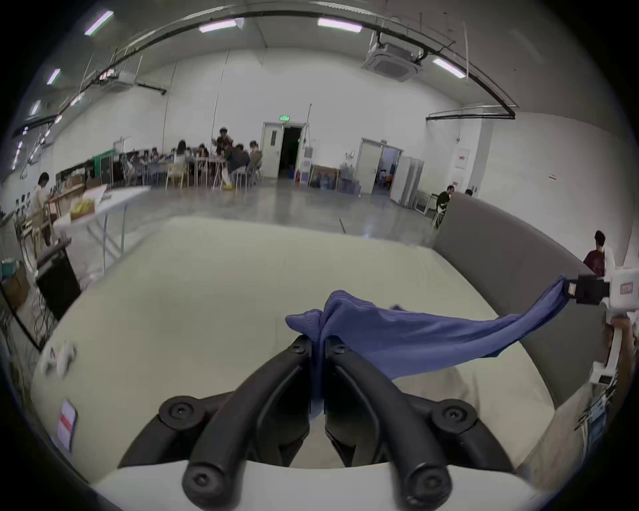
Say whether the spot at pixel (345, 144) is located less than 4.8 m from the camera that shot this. No
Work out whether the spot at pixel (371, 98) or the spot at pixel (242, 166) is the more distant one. The spot at pixel (371, 98)
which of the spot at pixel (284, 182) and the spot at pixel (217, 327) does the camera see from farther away The spot at pixel (284, 182)
